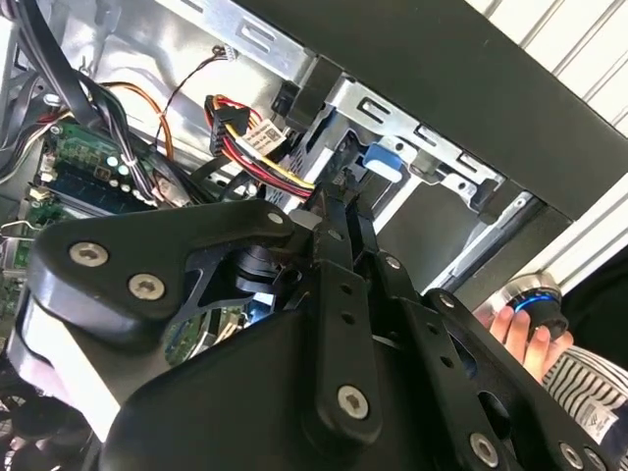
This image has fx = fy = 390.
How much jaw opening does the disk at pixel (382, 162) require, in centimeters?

1.1 cm

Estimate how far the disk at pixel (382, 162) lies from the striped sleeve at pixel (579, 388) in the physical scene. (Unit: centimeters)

75.9 cm

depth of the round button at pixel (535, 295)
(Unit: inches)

16.4 in

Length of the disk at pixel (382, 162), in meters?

0.017 m

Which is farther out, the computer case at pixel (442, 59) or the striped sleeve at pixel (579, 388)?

the striped sleeve

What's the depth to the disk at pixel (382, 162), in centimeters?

15.6 cm

